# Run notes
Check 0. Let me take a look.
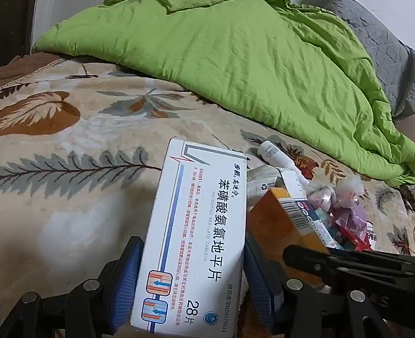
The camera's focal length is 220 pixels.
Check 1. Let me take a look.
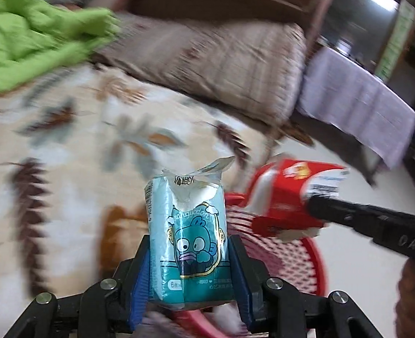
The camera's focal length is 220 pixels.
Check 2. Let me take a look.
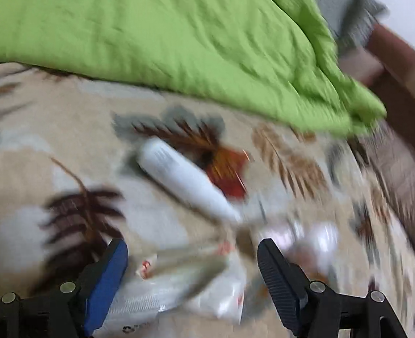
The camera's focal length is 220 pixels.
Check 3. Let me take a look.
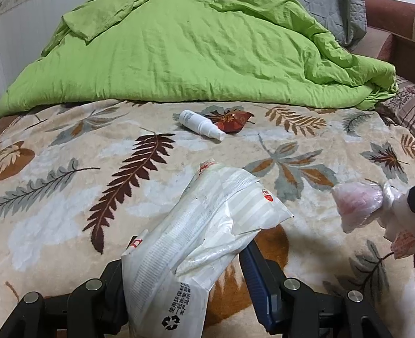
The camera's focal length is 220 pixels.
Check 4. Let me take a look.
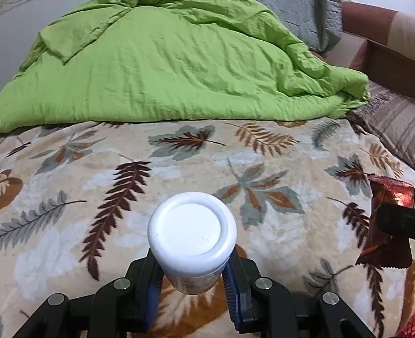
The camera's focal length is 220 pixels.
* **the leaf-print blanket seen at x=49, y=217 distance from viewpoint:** 257 mm.
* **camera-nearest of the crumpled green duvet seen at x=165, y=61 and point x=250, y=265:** Point x=250, y=265.
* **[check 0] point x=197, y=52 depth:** 445 mm.
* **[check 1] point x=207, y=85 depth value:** 502 mm.
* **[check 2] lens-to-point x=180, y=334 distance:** 117 mm.
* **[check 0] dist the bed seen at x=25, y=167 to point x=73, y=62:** 357 mm.
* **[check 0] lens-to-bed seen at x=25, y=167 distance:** 173 mm.
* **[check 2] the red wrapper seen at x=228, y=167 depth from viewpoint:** 206 mm.
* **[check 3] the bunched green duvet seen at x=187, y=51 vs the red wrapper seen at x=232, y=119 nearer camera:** The red wrapper.
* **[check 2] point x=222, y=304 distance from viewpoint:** 131 mm.
